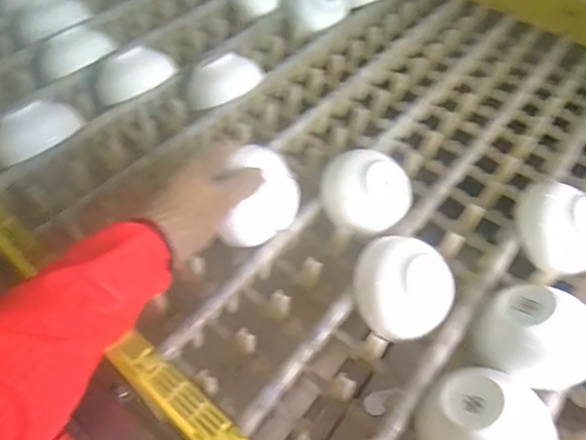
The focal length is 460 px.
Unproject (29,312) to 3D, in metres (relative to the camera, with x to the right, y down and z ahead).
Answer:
(-0.176, 0.062, 0.311)

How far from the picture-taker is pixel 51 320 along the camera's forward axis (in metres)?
0.314

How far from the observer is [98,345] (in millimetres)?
340

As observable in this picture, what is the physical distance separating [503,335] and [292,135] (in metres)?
0.354

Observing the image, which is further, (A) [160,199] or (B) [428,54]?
(B) [428,54]

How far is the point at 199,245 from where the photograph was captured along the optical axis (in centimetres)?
41.3

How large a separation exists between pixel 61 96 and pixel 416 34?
57.5 cm

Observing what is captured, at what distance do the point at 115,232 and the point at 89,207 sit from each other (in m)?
0.224

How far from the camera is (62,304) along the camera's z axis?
1.056ft

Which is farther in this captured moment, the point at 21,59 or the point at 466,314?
the point at 21,59

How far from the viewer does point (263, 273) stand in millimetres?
520

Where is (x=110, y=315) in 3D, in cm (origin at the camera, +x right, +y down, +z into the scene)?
(-13.4, 7.0, 34.2)

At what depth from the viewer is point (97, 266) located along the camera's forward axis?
342 mm

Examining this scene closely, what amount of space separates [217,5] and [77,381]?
70.5 centimetres

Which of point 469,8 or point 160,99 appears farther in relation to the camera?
point 469,8

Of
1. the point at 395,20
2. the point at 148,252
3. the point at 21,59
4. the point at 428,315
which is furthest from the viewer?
the point at 395,20

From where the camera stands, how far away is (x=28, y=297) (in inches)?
12.54

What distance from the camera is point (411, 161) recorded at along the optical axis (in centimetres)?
61.5

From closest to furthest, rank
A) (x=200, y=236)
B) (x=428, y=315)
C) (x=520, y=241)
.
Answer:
(x=200, y=236) < (x=428, y=315) < (x=520, y=241)

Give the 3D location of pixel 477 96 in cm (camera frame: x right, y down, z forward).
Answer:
(28.4, -19.0, 71.7)

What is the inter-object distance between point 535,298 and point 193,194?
0.344 m

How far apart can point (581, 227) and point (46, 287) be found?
1.718ft

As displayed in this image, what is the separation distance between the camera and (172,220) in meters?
0.381
